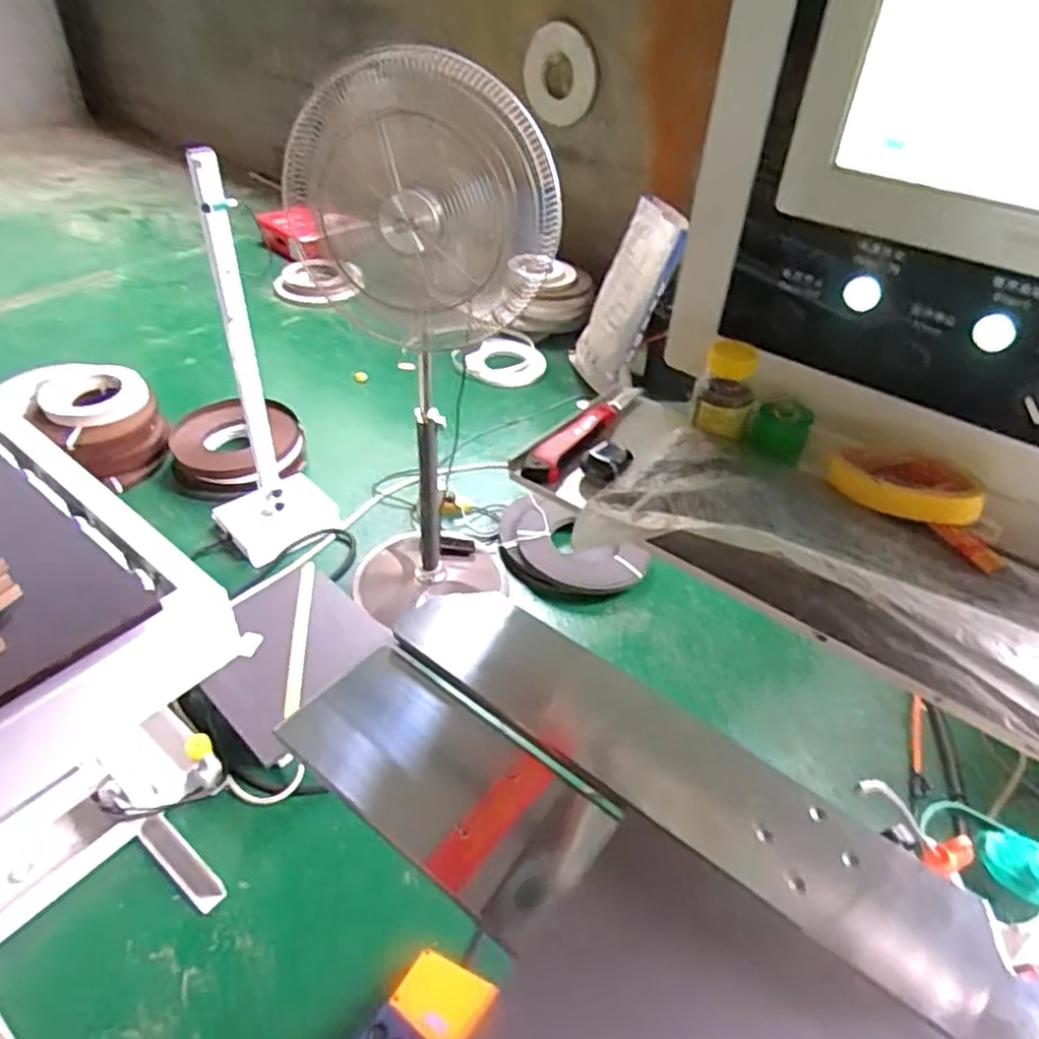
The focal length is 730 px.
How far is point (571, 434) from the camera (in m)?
0.77
